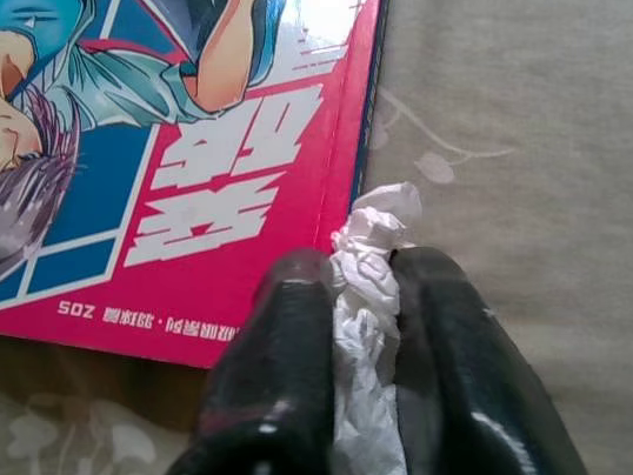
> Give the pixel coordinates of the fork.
Not in view.
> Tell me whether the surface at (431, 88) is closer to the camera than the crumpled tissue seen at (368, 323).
No.
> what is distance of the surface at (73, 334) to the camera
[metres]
0.105
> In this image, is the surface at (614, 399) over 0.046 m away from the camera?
Yes.
